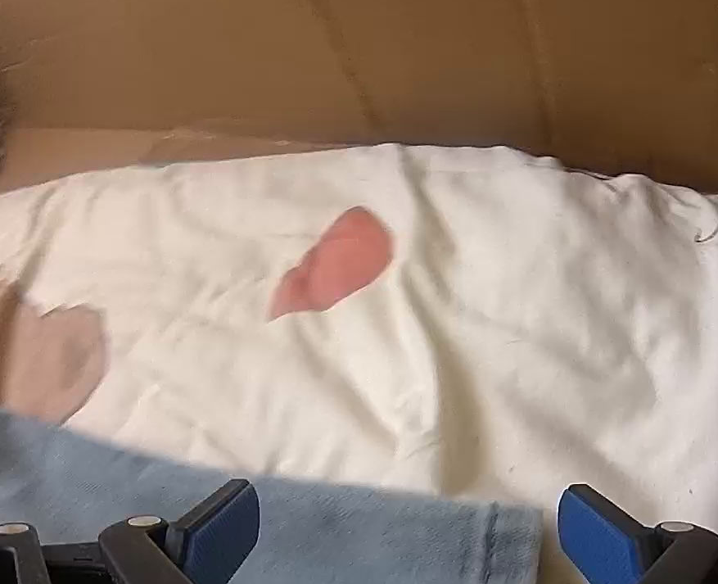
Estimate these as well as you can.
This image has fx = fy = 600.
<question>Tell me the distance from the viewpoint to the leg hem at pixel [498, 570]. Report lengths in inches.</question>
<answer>It's about 7.2in away.</answer>
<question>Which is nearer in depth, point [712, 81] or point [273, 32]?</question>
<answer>The closer one is point [712, 81].</answer>
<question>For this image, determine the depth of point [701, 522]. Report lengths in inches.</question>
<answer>The camera is 6.9in from point [701, 522].</answer>
